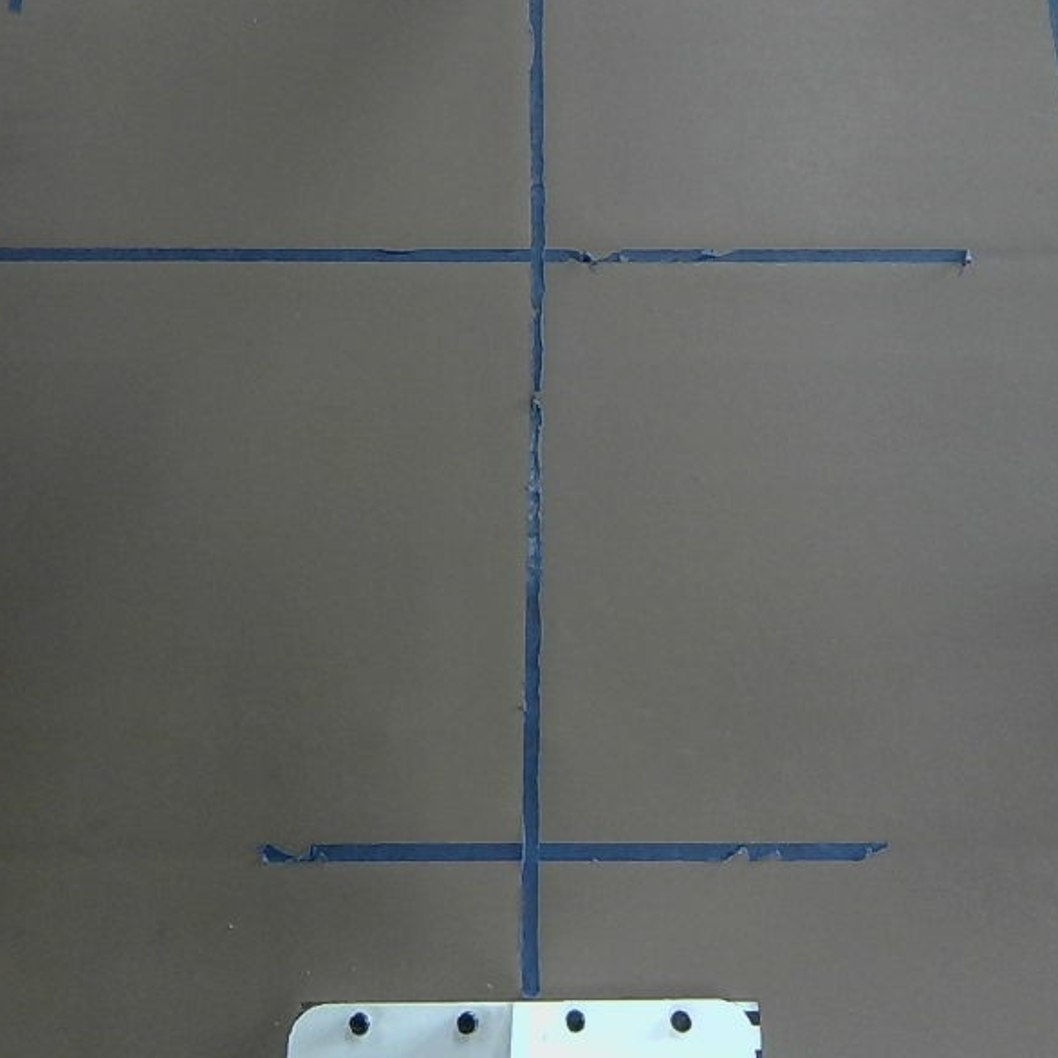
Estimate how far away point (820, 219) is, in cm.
90.8
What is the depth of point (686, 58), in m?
0.961
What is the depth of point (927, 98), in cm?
94.4
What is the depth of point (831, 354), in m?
0.868
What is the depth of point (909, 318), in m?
0.887
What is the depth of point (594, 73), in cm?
94.9
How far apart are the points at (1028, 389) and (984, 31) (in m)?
0.296
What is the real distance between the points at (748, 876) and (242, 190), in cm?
58.1
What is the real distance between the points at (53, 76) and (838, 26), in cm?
59.6
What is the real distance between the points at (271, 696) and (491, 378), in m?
0.252
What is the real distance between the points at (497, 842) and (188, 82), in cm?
59.0
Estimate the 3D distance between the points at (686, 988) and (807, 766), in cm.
14.7
